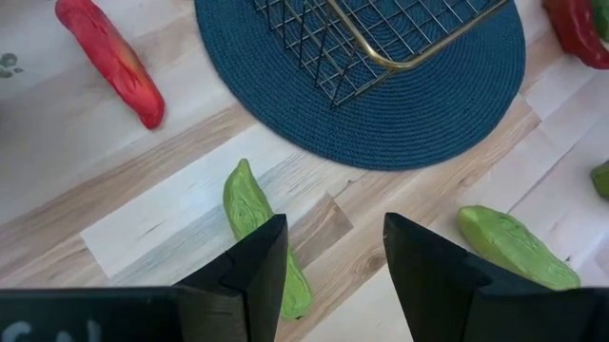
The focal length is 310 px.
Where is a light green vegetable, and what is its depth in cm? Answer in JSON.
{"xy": [500, 237], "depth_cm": 26.8}
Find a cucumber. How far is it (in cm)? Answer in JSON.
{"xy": [248, 210], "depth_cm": 23.3}
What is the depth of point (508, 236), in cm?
26.8
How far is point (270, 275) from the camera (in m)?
0.077
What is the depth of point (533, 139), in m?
0.347
